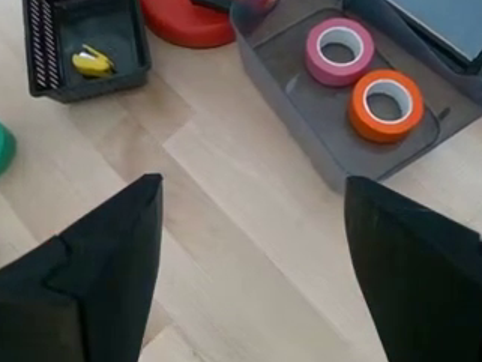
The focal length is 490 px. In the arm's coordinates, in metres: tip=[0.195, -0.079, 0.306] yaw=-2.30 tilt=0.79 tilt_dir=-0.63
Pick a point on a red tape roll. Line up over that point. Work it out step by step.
Red tape roll: at (343, 32)
Spot straight below the gripper: (265, 297)
Gap right in the picture ≈ 0.083 m
Gap up in the picture ≈ 0.236 m
Picture right, in the arm's axes = (cos(yaw), sin(yaw)) = (cos(-2.30), sin(-2.30)) = (-0.666, -0.746)
Picture up, in the arm's axes = (-sin(yaw), cos(yaw)) = (0.746, -0.666)
Move = gap right × picture right + gap up × picture up = 0.083 × (-0.666, -0.746) + 0.236 × (0.746, -0.666) = (0.121, -0.219) m
New position = tip + move = (0.195, -0.079) + (0.121, -0.219) = (0.316, -0.298) m
Distance to move = √(0.121² + (-0.219)²) = 0.250 m
Lined up to begin with (within 0.02 m)? 0.250 ≥ 0.02, so no
